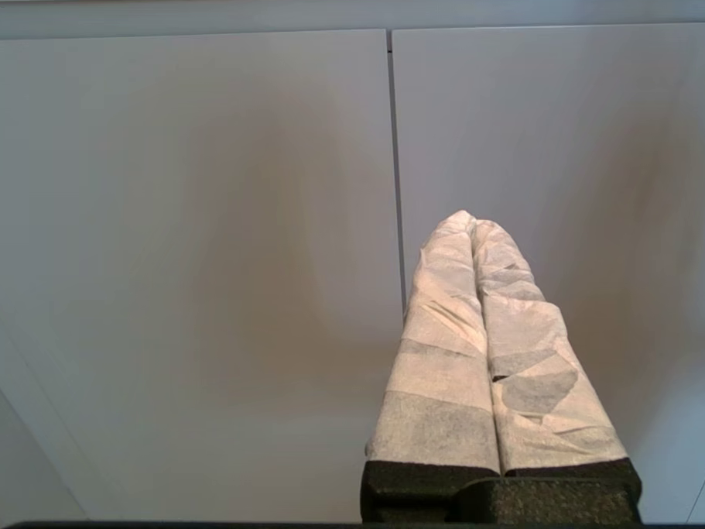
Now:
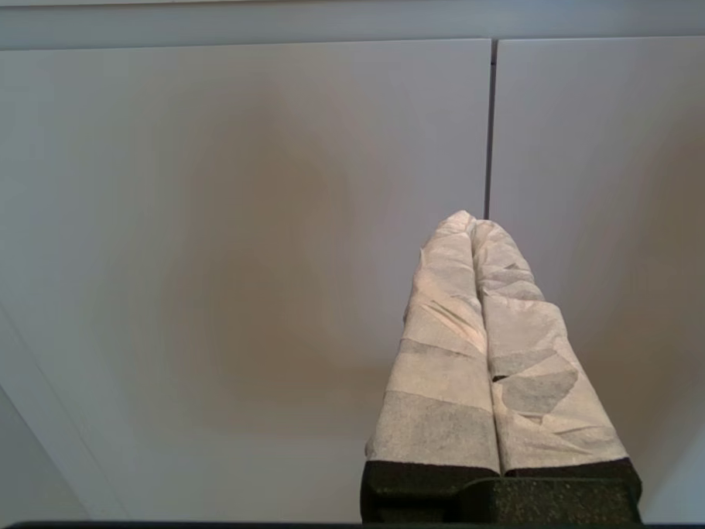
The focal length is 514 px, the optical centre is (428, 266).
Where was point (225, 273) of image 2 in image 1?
[177, 244]
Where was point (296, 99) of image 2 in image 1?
[229, 85]
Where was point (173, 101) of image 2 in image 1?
[122, 87]
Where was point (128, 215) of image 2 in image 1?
[87, 191]
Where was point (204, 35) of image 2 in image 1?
[145, 28]
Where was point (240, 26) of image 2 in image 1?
[176, 21]
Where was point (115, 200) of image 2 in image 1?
[75, 177]
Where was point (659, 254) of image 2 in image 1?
[567, 225]
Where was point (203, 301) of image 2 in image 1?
[159, 271]
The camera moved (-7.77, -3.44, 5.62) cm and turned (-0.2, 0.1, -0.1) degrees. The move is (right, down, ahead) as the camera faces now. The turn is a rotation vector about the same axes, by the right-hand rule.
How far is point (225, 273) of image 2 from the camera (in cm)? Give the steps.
Same point in image 1: (177, 244)
Lens distortion: small
Without the rotation = (177, 244) rotated by (0.2, -0.1, 0.1) degrees = (176, 242)
Shift in x = 176 - 225 = -49 px
Pixels from centre = 176 - 428 = -252 px
Depth = (focal length * move right - pixels from centre * move ahead) / shift = (514 * (-7.77) - (-252) * 5.62) / (-49) = (-3993.78 - (-1416.24)) / (-49) = -2577.54 / (-49) = 52.6 cm
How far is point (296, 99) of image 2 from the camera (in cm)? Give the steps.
Same point in image 1: (229, 85)
Lens distortion: small
Without the rotation = (229, 85) rotated by (0.2, -0.1, 0.1) degrees = (228, 83)
Shift in x = 228 - 296 = -68 px
Pixels from centre = 228 - 428 = -200 px
Depth = (focal length * move right - pixels from centre * move ahead) / shift = (514 * (-7.77) - (-200) * 5.62) / (-68) = (-3993.78 - (-1124)) / (-68) = -2869.78 / (-68) = 42.2 cm
